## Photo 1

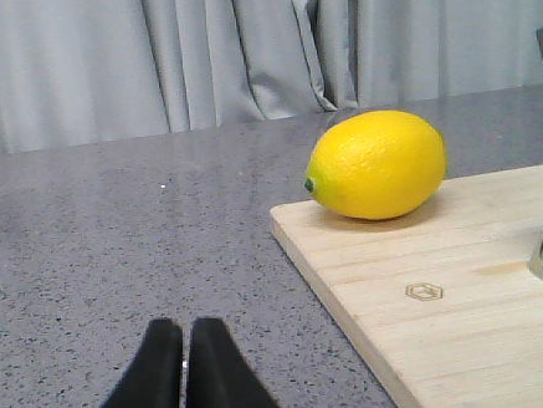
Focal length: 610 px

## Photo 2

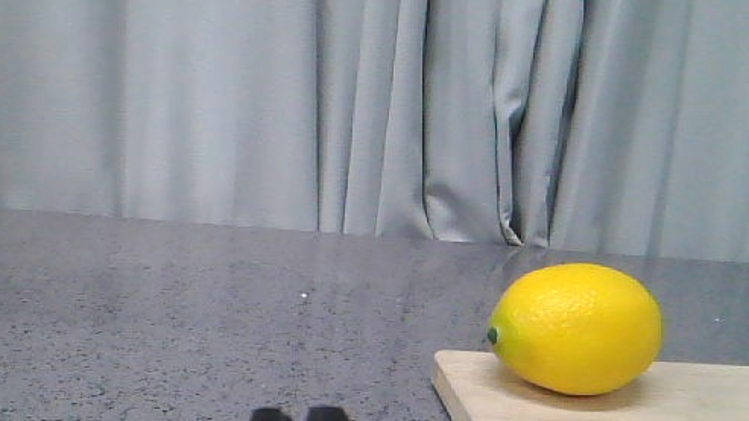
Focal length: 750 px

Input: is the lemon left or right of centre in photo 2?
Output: right
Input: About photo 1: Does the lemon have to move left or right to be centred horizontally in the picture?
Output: left
